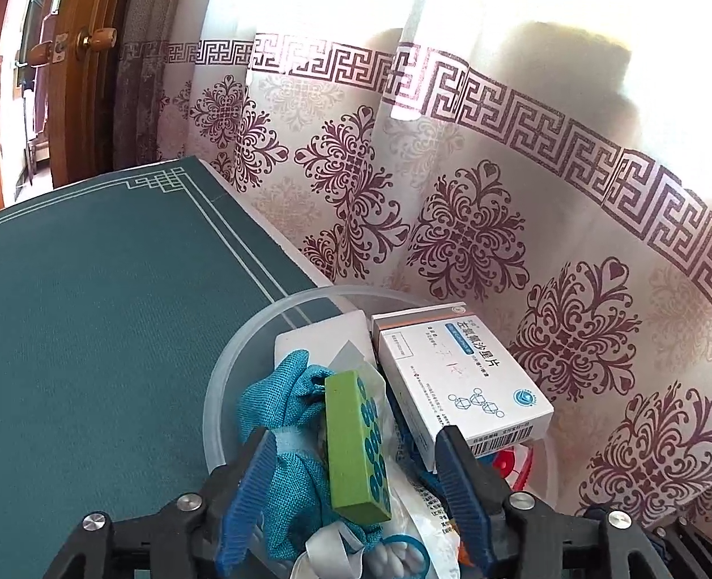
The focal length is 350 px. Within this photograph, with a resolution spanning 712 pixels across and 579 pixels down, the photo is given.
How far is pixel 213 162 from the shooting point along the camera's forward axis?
61.2 cm

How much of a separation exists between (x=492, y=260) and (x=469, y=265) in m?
0.025

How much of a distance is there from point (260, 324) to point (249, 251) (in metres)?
0.130

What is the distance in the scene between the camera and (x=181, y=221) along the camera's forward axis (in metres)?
0.330

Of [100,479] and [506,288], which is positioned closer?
[100,479]

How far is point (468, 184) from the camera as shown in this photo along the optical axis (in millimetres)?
287

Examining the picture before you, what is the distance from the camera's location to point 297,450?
5.28 inches

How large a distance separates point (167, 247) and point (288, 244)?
122 millimetres

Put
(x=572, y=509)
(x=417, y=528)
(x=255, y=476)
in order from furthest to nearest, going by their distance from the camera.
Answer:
(x=572, y=509) > (x=417, y=528) > (x=255, y=476)

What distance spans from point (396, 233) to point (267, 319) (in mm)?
118

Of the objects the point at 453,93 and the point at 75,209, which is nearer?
the point at 453,93

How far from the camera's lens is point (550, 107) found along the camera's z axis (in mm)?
216

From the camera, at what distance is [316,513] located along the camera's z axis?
11.6 centimetres

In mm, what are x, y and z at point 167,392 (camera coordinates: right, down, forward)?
(-119, 61, 190)

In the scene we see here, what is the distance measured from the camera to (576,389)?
233 millimetres

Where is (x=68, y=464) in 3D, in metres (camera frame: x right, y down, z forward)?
(-0.166, 0.091, 0.129)

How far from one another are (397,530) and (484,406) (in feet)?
0.219

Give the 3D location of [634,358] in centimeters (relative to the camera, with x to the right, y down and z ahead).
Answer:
(20.7, 4.2, 19.5)

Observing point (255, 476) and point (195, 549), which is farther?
point (255, 476)

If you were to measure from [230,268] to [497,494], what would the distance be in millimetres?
277

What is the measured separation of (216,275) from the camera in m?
0.283

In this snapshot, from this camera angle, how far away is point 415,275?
34.7 cm

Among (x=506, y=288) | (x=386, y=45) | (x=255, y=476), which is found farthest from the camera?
(x=386, y=45)
